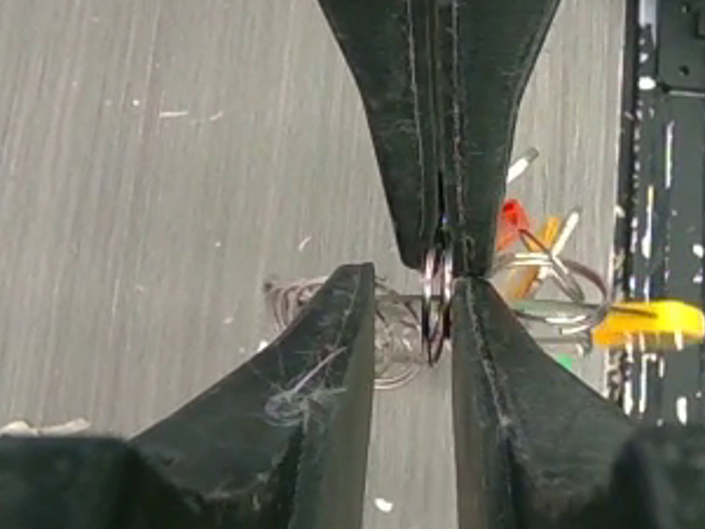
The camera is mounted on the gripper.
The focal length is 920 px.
More than 60 millimetres between the camera and the point at (x=460, y=94)?
=> Yes.
More than 300 millimetres between the camera and the point at (x=300, y=216)?
=> Yes.
More than 240 millimetres between the camera and the point at (x=12, y=293)?
=> Yes.
More than 50 millimetres between the camera and the point at (x=490, y=317)?
=> Yes.
More than 260 millimetres between the camera and the point at (x=446, y=104)?
=> No.
More than 60 millimetres between the camera and the point at (x=251, y=394)?
=> Yes.
Checking: how far is the point at (x=460, y=94) from the point at (x=73, y=176)? Tell me briefly.
=> About 478 millimetres, straight-line.
How far is the point at (x=73, y=176) from where the picture was taken? Tell me briefly.
=> Its depth is about 559 millimetres.
